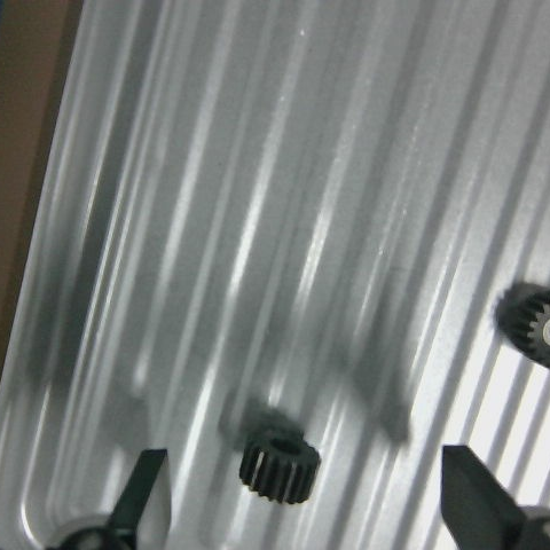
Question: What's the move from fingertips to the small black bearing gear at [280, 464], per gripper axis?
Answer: left: 0.007 m, then up: 0.009 m, then back: 0.016 m

